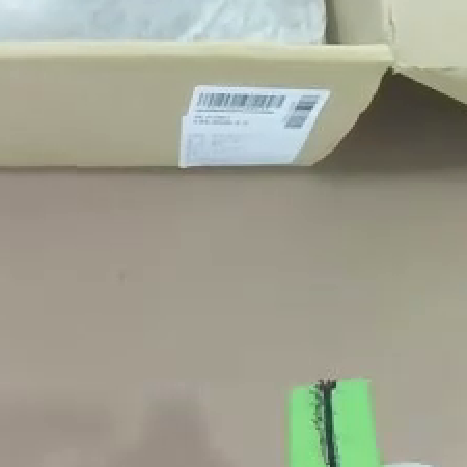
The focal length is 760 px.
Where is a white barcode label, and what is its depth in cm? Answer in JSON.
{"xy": [237, 125], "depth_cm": 29.0}
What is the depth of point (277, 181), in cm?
35.8
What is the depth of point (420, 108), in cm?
38.5
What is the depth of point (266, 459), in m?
0.322
